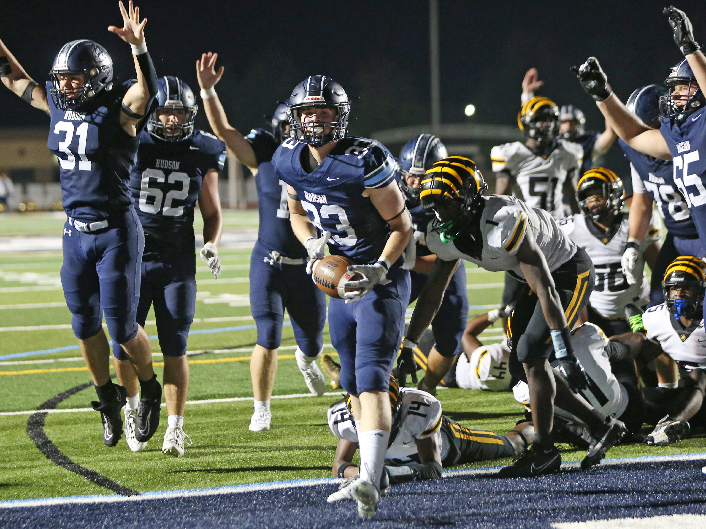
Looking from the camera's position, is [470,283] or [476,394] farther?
[470,283]

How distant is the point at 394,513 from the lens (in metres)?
6.49

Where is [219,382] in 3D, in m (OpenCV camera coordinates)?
(-1.02, 0.90, 12.30)

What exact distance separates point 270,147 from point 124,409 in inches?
81.0

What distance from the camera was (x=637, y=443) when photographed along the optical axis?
854cm

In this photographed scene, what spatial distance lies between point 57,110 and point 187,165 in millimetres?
1061

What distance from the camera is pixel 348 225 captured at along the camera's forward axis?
281 inches

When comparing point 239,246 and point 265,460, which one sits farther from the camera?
point 239,246

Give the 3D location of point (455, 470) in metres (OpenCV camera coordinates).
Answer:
(0.49, 0.99, 7.74)

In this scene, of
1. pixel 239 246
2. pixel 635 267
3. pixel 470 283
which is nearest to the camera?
pixel 635 267

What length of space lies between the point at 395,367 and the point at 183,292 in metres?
1.96

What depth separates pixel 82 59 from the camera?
8.25 m

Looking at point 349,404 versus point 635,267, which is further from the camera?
point 635,267

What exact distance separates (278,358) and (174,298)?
5020mm

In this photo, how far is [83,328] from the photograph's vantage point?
867cm

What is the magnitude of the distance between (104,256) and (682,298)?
10.3ft

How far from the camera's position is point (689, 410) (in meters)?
8.63

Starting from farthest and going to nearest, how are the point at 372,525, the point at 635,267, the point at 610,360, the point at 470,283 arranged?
the point at 470,283 → the point at 635,267 → the point at 610,360 → the point at 372,525

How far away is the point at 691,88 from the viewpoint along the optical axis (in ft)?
23.5

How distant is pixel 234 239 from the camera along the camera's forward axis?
135 ft

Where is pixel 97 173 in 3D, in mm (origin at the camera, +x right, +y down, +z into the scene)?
(-1325, -474, 8402)

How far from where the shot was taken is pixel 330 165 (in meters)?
7.00

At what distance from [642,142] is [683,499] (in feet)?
6.59
